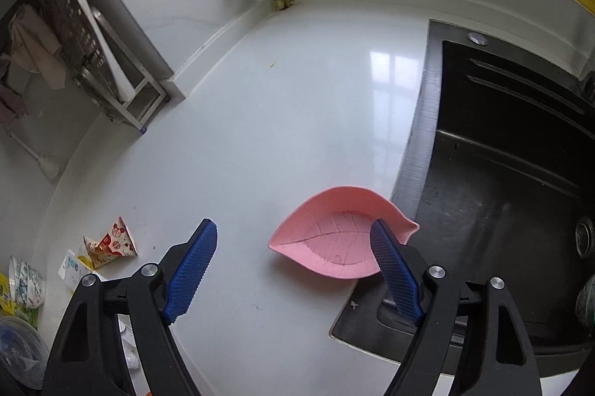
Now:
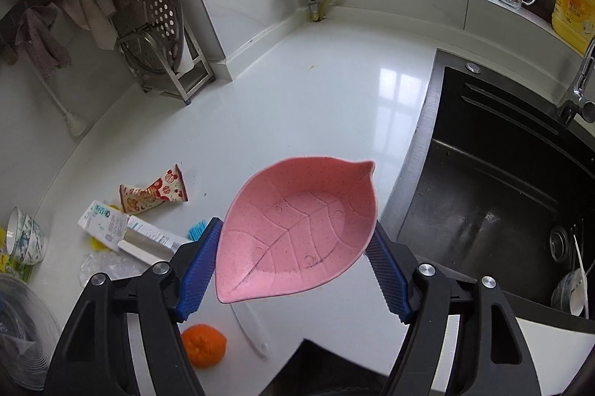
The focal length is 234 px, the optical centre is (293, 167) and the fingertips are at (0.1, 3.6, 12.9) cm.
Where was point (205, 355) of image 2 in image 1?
out of view
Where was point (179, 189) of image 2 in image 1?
[129, 243]
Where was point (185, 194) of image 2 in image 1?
[134, 248]
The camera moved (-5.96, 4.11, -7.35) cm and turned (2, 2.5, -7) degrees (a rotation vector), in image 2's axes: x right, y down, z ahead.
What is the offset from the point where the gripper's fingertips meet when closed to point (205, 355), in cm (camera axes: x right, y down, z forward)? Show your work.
In image 1: out of view, so can't triangulate
Estimated depth: about 14.2 cm
Right of the camera: about -7.6 cm
Down from the camera: about 16.3 cm
From the fingertips = (right, down, depth) - fingertips = (-7.6, 16.3, 14.2) - (0.1, 3.6, 12.9) = (-7.7, 12.7, 1.3) cm
Between the fingers? no
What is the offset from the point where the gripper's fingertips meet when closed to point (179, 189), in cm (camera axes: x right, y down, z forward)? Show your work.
In image 1: (129, 243)
Lens distortion: too large to triangulate
Estimated depth: about 26.8 cm
Right of the camera: about -14.3 cm
Down from the camera: about 2.8 cm
From the fingertips = (right, down, depth) - fingertips = (-14.3, 2.8, 26.8) - (0.1, 3.6, 12.9) = (-14.4, -0.8, 13.9) cm
Between the fingers? no
